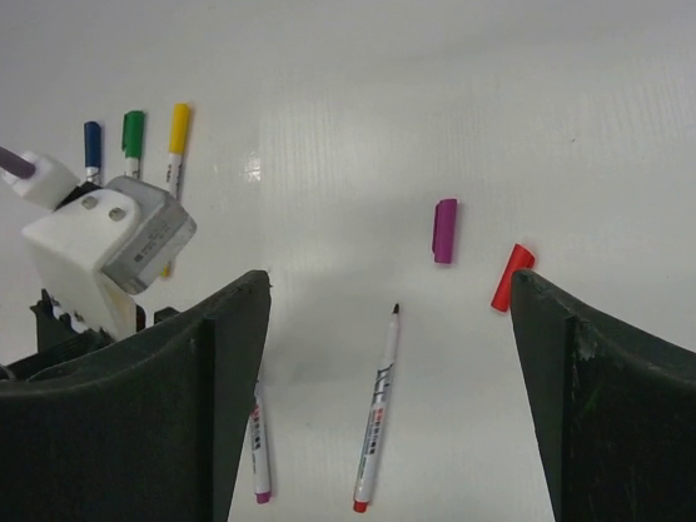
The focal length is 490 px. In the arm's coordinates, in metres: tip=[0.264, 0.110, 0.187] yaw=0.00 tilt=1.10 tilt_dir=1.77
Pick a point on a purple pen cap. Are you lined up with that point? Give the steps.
Purple pen cap: at (447, 208)
Going straight down, the gripper lands at: (488, 296)
Error right in the image ≈ -0.022 m
Error up in the image ≈ 0.056 m
Image right, in the arm's axes = (cos(yaw), sin(yaw)) = (cos(0.00), sin(0.00)) = (1.000, 0.000)
Image up, in the arm's axes = (-sin(yaw), cos(yaw)) = (0.000, 1.000)
Move = error right × image right + error up × image up = -0.022 × (1.000, 0.000) + 0.056 × (0.000, 1.000) = (-0.022, 0.056) m
New position = tip + move = (0.264, 0.110) + (-0.022, 0.056) = (0.242, 0.166) m
Length of the move = √((-0.022)² + 0.056²) = 0.060 m
Lined up (within 0.02 m)? 0.060 ≥ 0.02, so no
